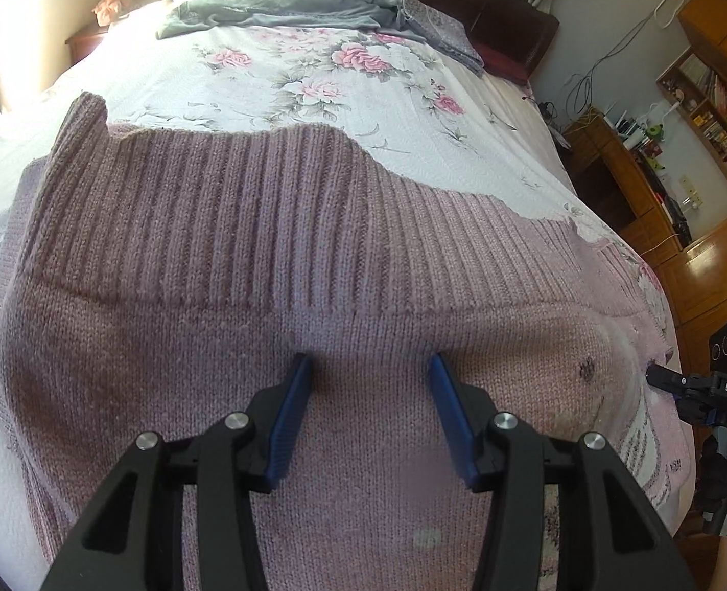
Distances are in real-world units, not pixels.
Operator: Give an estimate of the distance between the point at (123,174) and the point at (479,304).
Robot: about 0.151 m
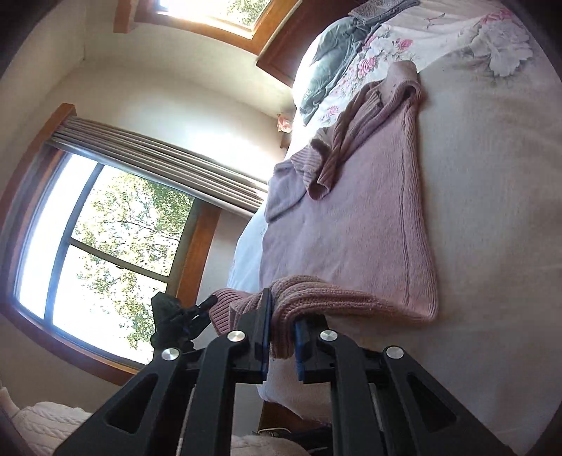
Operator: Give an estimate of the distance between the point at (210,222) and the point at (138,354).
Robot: about 1.102 m
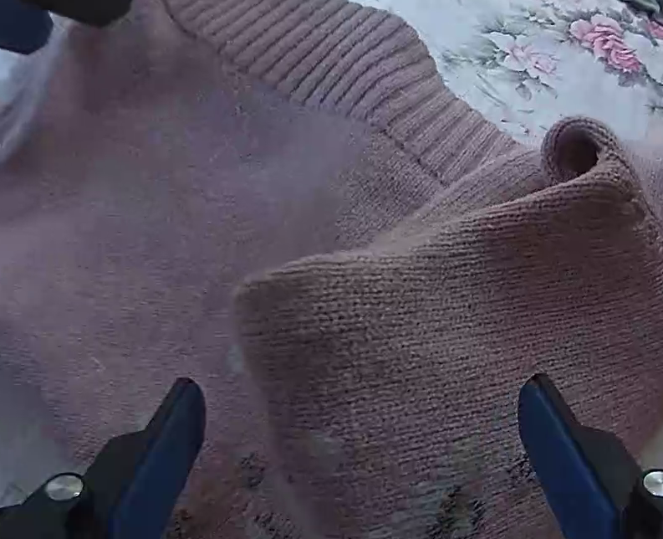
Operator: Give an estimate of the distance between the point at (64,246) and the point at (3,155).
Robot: about 0.058 m
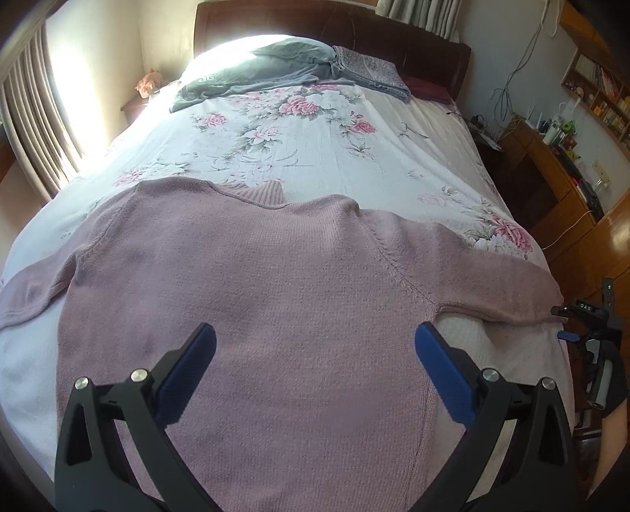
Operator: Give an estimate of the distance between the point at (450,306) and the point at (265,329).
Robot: about 0.193 m
